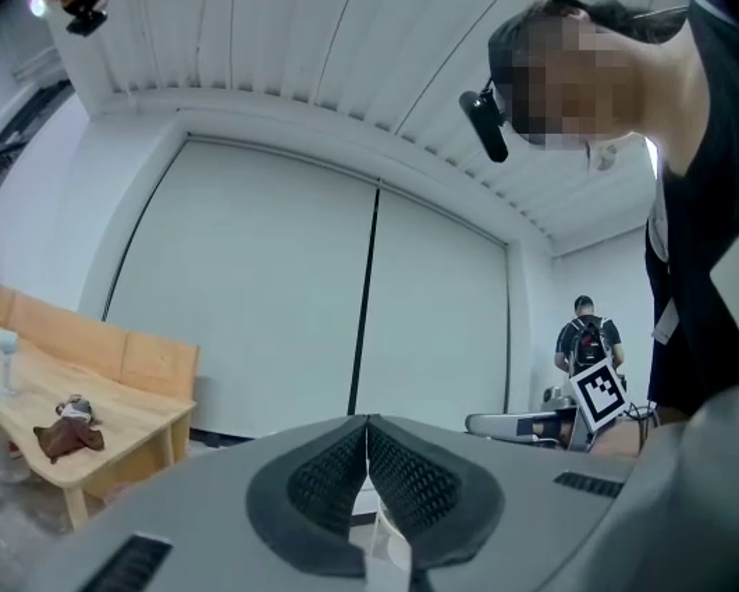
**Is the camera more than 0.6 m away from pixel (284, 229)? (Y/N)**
Y.

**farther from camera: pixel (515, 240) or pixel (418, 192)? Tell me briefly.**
For pixel (515, 240) versus pixel (418, 192), the deeper object is pixel (515, 240).

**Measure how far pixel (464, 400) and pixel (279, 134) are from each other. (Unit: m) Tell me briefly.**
The straight-line distance between pixel (464, 400) and pixel (279, 134) is 2.62 m.

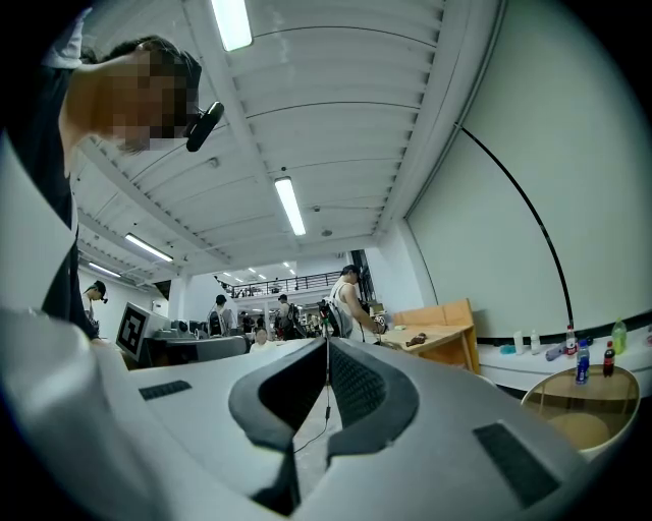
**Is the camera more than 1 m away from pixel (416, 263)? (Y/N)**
Y.

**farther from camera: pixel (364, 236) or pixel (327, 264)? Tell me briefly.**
For pixel (364, 236) versus pixel (327, 264), the deeper object is pixel (327, 264).

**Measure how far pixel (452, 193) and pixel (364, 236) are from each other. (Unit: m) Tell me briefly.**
The straight-line distance between pixel (452, 193) and pixel (364, 236) is 2.37 m.

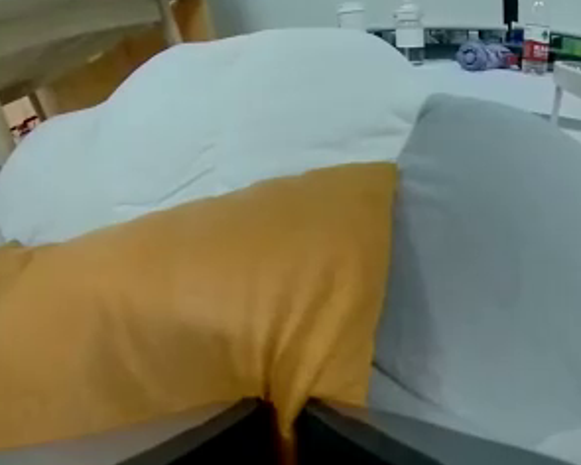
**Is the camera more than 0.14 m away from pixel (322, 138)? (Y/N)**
Y.

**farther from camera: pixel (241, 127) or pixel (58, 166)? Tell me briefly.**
For pixel (241, 127) versus pixel (58, 166), the deeper object is pixel (58, 166).

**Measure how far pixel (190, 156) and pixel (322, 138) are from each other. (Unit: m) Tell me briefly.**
The straight-line distance between pixel (190, 156) and pixel (322, 138) is 0.16 m.

